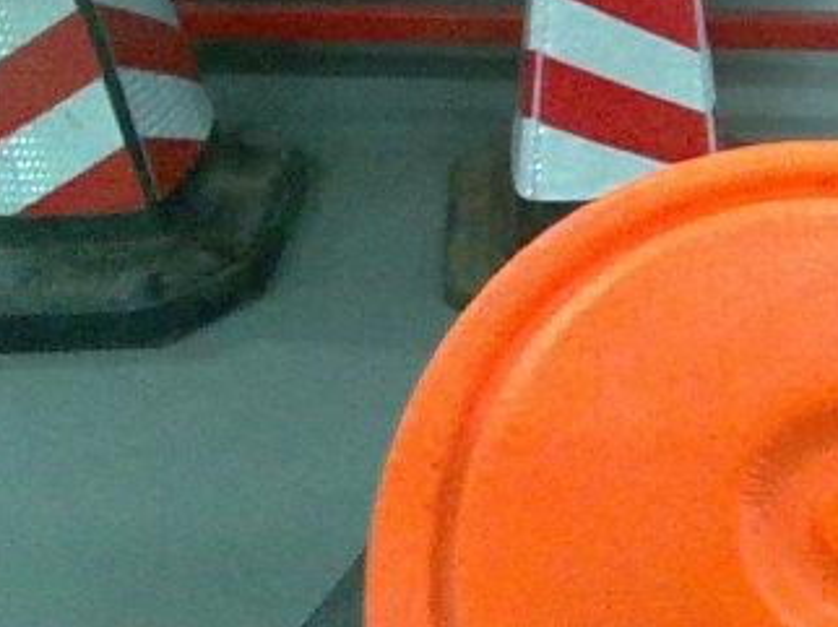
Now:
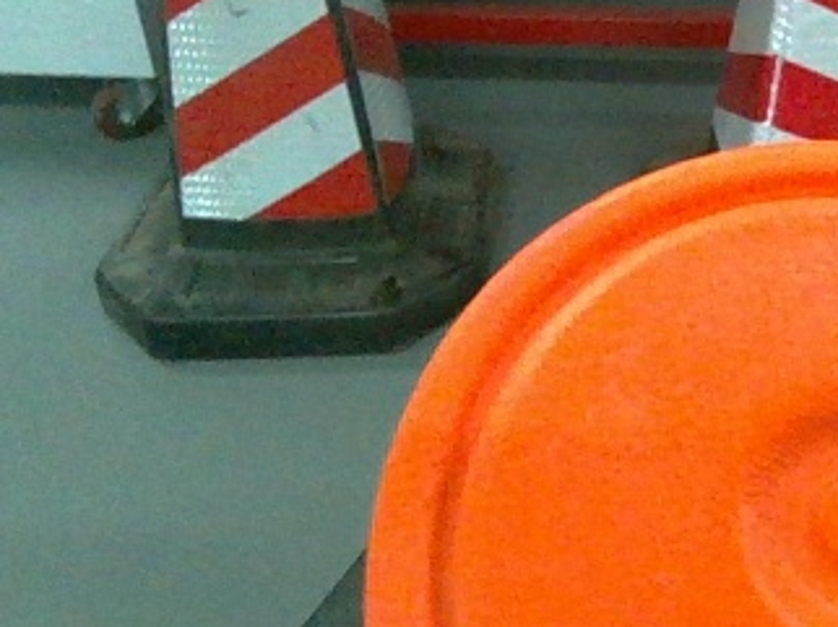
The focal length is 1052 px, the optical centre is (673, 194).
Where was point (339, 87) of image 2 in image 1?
[96, 83]
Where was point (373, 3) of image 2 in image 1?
[148, 1]
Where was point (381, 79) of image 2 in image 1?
[160, 76]
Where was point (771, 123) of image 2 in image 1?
[537, 119]
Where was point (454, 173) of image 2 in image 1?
[253, 169]
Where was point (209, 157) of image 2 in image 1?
out of view
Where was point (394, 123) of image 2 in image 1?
[179, 120]
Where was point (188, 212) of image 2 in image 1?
out of view
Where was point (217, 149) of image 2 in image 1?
out of view
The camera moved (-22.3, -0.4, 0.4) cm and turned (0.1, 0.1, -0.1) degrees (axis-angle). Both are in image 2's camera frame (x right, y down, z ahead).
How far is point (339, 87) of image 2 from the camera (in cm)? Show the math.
Same point in image 1: (96, 83)
Lens distortion: small
Corrected for the turn = (96, 83) rotated by (-0.1, -0.1, 0.1) degrees = (94, 84)
Shift in x = 94 - 339 = -245 px
Pixels from centre = 94 - 673 = -579 px
Depth = (focal length * move right - pixels from centre * move ahead) / shift = (1052 * (-22.3) - (-579) * 0.4) / (-245) = (-23459.6 - (-231.6)) / (-245) = -23228 / (-245) = 94.8 cm
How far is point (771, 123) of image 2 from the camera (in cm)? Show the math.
Same point in image 1: (537, 119)
Lens distortion: small
Corrected for the turn = (537, 119) rotated by (-0.1, -0.1, 0.1) degrees = (535, 121)
Shift in x = 535 - 771 = -236 px
Pixels from centre = 535 - 673 = -138 px
Depth = (focal length * move right - pixels from centre * move ahead) / shift = (1052 * (-22.3) - (-138) * 0.4) / (-236) = (-23459.6 - (-55.2)) / (-236) = -23404.4 / (-236) = 99.2 cm
